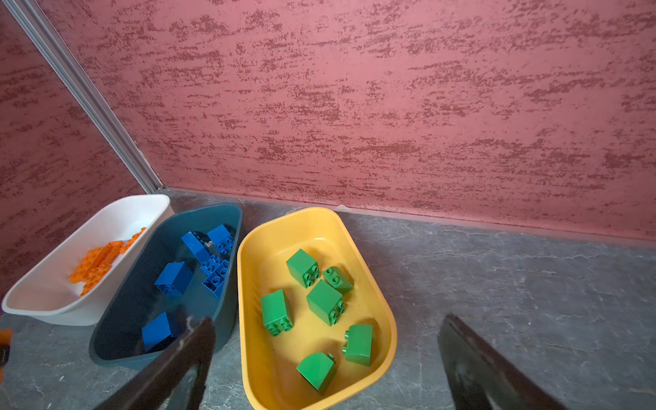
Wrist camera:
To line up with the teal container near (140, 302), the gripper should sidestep left.
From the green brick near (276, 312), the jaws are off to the right as seen in the photo.
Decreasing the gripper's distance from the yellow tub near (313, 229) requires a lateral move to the left.
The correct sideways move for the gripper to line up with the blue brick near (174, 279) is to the left.
